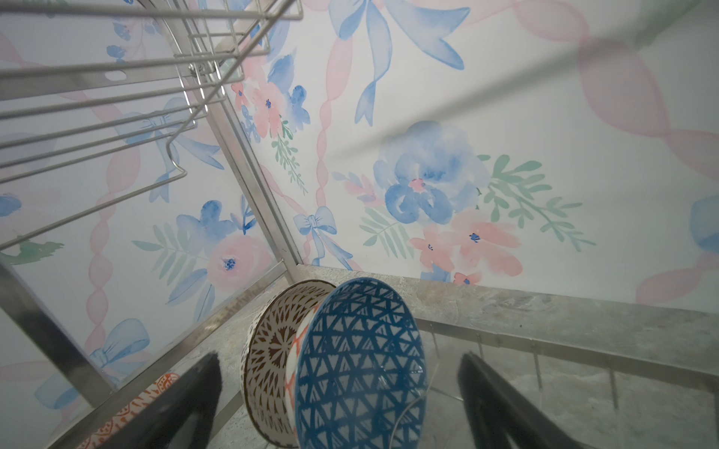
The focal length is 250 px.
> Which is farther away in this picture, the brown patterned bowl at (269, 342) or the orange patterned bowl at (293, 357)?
The brown patterned bowl
